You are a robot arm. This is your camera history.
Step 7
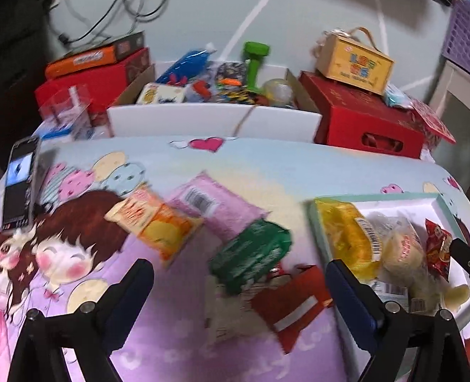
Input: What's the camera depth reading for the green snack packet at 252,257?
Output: roughly 7.1 inches
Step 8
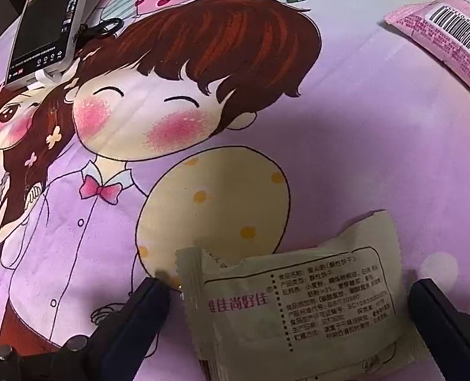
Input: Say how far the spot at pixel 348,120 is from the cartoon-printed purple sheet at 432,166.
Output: roughly 1.8 inches
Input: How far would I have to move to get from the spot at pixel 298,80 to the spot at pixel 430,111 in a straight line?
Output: roughly 2.8 inches
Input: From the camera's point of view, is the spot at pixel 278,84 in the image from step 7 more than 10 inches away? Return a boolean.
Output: true
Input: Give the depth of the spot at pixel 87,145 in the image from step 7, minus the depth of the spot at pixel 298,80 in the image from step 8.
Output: 7.4 inches
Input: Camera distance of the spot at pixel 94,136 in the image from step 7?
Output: roughly 18.2 inches
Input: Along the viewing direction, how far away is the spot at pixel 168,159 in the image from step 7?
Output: roughly 12.3 inches
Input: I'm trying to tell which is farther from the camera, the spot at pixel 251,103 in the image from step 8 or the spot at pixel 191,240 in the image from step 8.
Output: the spot at pixel 251,103 in the image from step 8
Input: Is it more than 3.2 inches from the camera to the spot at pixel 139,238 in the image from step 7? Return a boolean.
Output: true
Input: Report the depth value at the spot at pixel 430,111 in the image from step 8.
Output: roughly 4.9 inches
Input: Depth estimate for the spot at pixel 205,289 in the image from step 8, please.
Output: roughly 3.8 inches
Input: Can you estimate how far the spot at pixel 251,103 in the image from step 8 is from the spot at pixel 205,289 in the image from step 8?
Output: roughly 3.4 inches
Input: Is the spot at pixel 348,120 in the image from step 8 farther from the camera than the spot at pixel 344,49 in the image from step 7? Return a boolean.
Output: false
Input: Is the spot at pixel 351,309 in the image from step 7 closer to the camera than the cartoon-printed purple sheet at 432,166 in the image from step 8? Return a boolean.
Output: true
